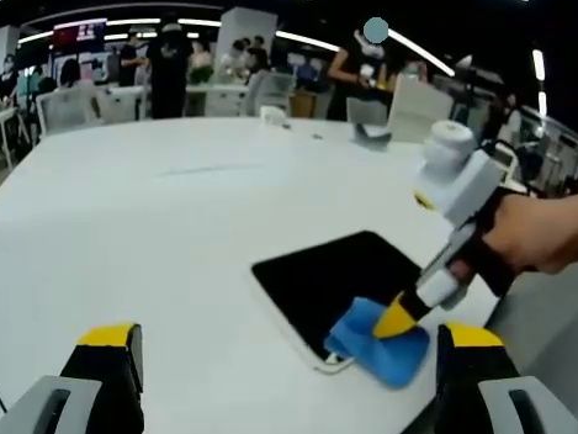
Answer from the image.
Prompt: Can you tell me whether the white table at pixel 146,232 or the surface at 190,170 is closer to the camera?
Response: white table at pixel 146,232

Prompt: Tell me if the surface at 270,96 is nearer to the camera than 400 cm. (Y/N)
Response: Y

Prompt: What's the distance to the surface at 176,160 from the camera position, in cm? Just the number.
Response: 59.4

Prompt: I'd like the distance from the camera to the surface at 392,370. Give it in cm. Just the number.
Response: 19.6

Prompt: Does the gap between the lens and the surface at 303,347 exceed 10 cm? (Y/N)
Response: Y

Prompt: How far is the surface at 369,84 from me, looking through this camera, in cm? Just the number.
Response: 157.3

